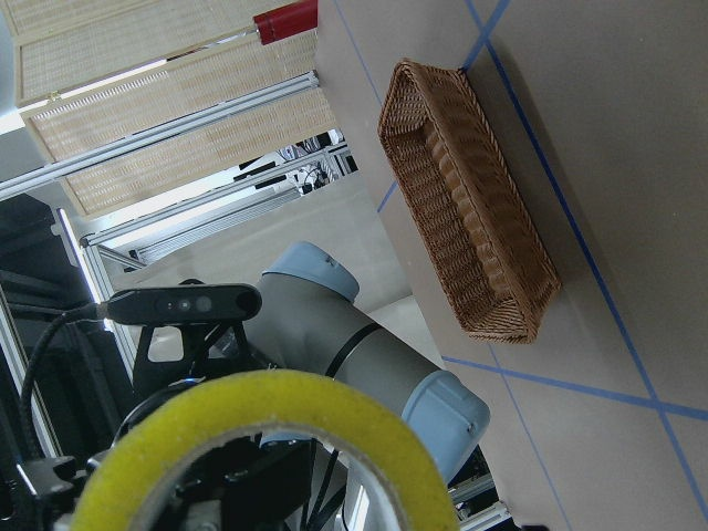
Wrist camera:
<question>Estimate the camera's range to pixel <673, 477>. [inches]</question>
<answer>20.2</answer>
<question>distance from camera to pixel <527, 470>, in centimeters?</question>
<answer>96.1</answer>
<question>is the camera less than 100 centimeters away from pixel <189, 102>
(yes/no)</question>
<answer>No</answer>
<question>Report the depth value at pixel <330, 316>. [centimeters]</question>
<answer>40.5</answer>
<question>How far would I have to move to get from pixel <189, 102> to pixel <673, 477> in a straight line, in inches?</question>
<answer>64.1</answer>
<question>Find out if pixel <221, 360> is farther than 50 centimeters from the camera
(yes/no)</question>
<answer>No</answer>
